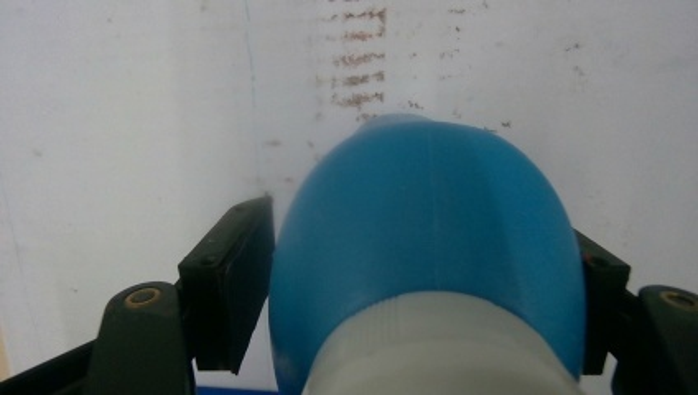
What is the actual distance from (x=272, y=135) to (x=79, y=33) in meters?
0.134

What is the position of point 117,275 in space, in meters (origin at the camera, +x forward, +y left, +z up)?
(0.250, 0.162, -0.055)

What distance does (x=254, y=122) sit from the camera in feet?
0.716

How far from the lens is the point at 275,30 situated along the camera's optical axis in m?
0.206

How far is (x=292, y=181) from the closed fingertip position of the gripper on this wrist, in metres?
0.121

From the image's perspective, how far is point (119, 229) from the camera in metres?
0.242

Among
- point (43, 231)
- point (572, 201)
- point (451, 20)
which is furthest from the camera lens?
point (43, 231)

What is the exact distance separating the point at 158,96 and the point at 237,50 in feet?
0.192

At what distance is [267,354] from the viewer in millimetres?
252

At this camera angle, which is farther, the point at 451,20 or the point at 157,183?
the point at 157,183

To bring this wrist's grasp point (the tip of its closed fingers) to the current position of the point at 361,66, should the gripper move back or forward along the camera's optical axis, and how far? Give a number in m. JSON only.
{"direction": "forward", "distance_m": 0.094}

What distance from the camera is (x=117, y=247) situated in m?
0.245

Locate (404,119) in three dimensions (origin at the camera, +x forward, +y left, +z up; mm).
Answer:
(209, -33, 46)

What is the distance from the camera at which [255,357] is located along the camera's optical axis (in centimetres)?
25.3

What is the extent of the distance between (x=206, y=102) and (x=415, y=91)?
4.99 inches

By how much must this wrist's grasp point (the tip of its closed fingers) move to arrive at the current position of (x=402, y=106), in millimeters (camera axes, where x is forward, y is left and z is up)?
(97, -22, 60)

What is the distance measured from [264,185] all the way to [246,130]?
3.5 centimetres

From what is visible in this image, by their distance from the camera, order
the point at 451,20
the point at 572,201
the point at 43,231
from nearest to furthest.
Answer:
the point at 451,20 → the point at 572,201 → the point at 43,231

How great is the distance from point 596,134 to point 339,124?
15.8 centimetres

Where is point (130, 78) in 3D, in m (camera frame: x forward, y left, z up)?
(0.220, 0.134, 0.074)

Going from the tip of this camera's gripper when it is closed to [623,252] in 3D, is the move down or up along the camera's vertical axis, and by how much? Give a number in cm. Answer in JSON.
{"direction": "down", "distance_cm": 2.9}

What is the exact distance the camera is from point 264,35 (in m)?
0.207

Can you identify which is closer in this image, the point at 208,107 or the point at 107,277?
the point at 208,107

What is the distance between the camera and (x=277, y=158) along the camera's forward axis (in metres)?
0.222

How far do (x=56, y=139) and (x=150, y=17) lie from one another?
0.103 meters

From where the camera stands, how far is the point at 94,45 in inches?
8.56

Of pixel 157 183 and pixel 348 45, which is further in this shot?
pixel 157 183
